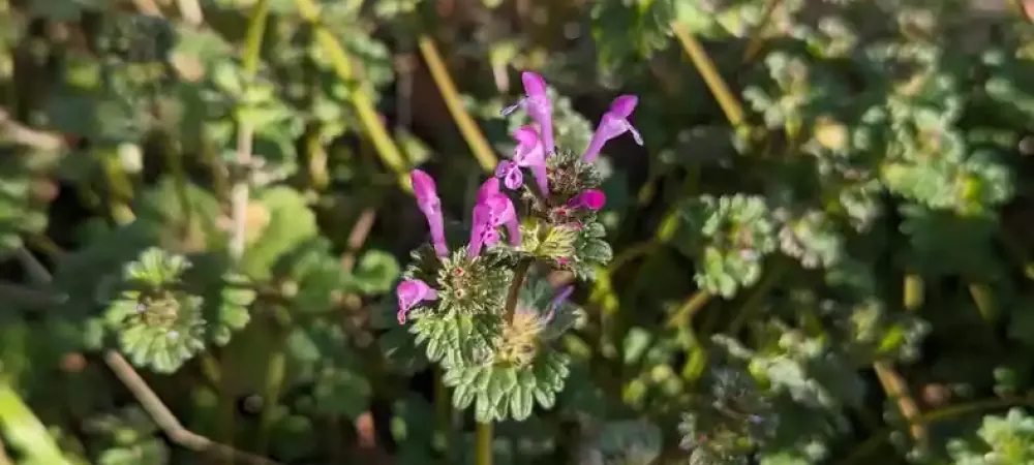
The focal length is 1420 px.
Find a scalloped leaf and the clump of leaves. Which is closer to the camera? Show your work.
Scalloped leaf: pixel (508, 386), depth ≈ 21.6 cm
Clump of leaves: pixel (171, 312), depth ≈ 24.7 cm
Compare the depths: 21.6 < 24.7
Closer: scalloped leaf
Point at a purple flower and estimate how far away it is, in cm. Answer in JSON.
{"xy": [430, 209], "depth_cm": 20.8}
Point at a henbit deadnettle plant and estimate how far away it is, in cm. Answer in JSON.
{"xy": [511, 265], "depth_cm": 20.5}
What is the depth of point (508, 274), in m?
0.208
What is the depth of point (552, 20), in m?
0.331
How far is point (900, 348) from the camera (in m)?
0.276
